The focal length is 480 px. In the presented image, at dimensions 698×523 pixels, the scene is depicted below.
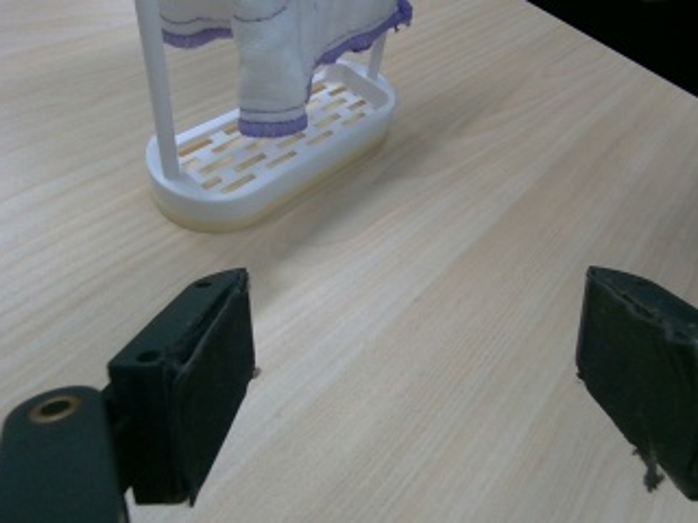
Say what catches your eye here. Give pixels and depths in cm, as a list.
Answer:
- rack [267,164]: 26.9 cm

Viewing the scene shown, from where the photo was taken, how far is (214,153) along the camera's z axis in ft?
0.874

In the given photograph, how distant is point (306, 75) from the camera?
0.647 feet

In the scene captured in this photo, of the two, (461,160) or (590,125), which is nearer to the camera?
(461,160)

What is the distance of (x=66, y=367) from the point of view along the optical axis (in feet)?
0.644

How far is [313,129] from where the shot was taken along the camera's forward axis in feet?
0.959

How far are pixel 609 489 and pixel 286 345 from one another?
15.7 cm

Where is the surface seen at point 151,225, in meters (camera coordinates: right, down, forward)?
(-0.099, -0.018, 0.245)

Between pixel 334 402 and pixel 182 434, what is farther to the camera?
pixel 334 402

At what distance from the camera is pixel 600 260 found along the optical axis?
0.285m

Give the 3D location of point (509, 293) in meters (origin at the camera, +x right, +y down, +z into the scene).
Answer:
(0.089, 0.018, 0.258)

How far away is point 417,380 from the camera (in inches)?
8.56

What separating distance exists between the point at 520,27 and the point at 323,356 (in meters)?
0.413

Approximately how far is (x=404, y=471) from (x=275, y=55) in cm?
16.8

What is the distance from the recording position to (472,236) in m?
0.279

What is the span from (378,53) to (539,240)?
0.156 metres

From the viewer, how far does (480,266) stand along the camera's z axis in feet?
0.871

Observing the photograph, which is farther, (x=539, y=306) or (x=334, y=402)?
(x=539, y=306)
